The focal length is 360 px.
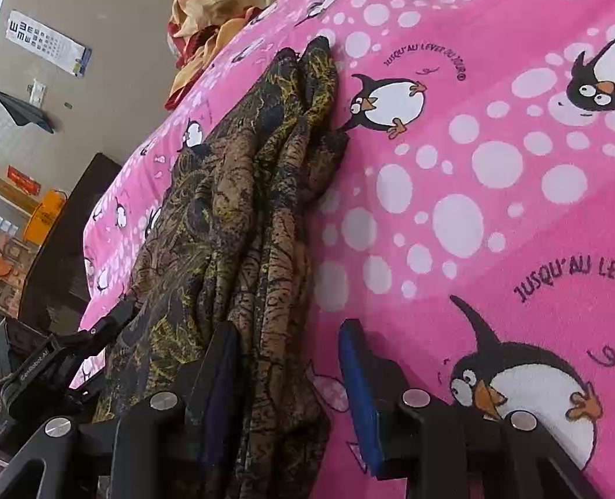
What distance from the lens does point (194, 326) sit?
0.133 m

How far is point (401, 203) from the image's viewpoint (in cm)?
13.7

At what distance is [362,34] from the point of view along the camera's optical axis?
19.3 cm

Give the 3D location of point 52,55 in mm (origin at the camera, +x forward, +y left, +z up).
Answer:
(1126, 1097, 849)

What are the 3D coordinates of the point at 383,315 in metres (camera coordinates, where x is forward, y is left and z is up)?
(0.124, -0.027, -0.023)

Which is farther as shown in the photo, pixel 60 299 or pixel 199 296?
pixel 60 299

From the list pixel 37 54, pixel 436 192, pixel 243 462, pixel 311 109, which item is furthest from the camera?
pixel 37 54

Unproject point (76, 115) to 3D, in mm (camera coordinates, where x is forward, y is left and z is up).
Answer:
(1395, 1097, 641)

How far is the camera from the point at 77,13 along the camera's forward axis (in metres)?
0.995

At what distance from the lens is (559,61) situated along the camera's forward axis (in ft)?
0.326

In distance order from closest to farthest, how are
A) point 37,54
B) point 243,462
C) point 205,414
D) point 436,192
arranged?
point 205,414 → point 243,462 → point 436,192 → point 37,54

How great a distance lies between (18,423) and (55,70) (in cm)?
164.0

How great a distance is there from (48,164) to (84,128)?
17.52 inches

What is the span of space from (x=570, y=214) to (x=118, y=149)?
1.858m

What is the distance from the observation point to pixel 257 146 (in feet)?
0.599

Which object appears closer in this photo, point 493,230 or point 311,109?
point 493,230

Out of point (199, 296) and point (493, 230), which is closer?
point (493, 230)

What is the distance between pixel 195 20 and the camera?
599mm

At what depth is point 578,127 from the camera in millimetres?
90

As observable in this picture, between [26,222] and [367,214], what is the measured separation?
2.452 m

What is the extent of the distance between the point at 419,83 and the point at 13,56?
187.7 centimetres

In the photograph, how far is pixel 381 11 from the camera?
0.185 meters

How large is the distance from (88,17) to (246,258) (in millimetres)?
1513
